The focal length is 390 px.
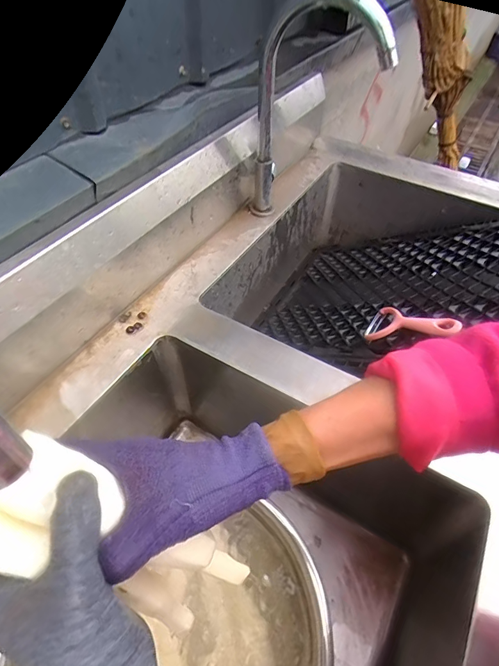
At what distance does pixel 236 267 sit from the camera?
617mm

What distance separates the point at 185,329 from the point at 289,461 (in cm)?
30.1

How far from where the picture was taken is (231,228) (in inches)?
25.89

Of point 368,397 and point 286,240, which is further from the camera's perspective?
point 286,240

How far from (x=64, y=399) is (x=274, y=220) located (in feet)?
1.437

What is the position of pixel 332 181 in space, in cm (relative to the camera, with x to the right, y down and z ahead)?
(17.6, -32.2, 82.2)

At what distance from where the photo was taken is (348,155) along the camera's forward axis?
80.2 cm

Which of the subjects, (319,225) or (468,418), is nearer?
(468,418)

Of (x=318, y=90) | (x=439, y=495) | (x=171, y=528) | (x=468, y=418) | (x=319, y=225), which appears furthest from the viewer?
(x=319, y=225)

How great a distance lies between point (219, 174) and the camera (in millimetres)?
593

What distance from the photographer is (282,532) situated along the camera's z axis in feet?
1.631

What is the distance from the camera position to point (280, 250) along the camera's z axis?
2.500 ft

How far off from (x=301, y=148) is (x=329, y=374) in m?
0.582

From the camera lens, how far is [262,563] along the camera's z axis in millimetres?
487

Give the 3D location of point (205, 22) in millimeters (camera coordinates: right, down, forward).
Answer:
(-62, -445, 557)

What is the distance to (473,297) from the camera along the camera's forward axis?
57.2 cm

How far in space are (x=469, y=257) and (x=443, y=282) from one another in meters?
0.070

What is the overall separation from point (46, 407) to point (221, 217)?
1.282ft

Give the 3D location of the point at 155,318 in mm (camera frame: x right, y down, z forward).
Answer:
(-128, -20, 532)

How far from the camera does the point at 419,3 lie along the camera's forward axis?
2.118 feet

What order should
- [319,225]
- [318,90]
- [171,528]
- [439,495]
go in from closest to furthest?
[171,528]
[439,495]
[318,90]
[319,225]

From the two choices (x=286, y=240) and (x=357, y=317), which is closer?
(x=357, y=317)

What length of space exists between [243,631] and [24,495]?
1.195 ft
